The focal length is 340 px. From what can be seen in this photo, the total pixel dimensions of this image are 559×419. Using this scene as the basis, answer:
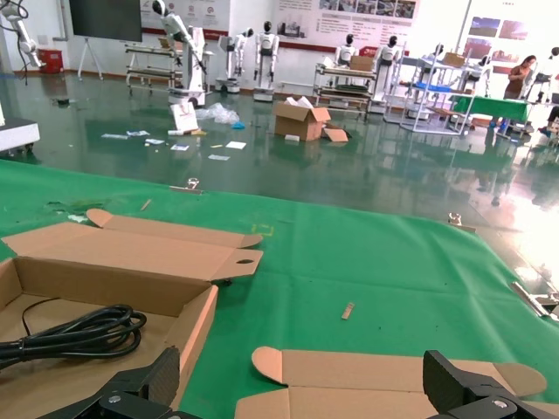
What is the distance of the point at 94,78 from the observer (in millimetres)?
6307

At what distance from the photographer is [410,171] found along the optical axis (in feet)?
11.698

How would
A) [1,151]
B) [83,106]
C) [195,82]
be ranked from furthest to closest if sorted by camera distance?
[195,82], [83,106], [1,151]

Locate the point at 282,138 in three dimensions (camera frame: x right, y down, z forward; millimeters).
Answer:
(15, -893, 4163)

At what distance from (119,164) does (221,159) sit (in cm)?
89.9

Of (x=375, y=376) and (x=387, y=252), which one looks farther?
(x=387, y=252)

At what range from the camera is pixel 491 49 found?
5.025 metres

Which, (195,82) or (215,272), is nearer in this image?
(215,272)

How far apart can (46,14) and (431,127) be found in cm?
655.3

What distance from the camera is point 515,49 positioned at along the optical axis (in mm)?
4953

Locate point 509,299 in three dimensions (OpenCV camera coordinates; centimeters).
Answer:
(33.8, 13.0, 50.1)

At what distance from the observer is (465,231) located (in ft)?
2.263

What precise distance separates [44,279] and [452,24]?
6.187 meters

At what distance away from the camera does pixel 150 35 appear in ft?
19.897

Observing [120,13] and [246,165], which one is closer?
[246,165]

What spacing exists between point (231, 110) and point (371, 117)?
2356 mm

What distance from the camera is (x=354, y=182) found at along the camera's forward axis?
10.237 feet

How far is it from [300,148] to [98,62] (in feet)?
14.868

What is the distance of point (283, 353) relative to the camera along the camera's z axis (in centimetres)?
37.2

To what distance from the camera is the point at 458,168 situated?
3831 mm

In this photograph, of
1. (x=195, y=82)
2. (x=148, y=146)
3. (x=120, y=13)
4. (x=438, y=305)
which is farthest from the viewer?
(x=120, y=13)

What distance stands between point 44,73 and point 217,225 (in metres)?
7.321

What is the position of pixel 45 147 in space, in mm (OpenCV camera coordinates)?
(-2129, -586, 3061)
